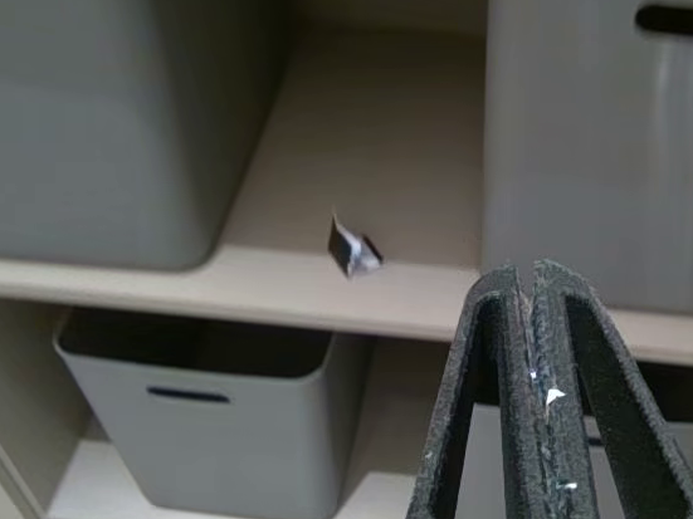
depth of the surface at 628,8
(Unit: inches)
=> 17.7 in
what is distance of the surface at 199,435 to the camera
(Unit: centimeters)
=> 83.4 cm
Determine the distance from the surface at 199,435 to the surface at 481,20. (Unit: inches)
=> 21.5 in
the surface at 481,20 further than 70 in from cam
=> nope
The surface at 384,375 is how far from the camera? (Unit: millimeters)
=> 1108 mm
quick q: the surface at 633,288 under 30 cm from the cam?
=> nope
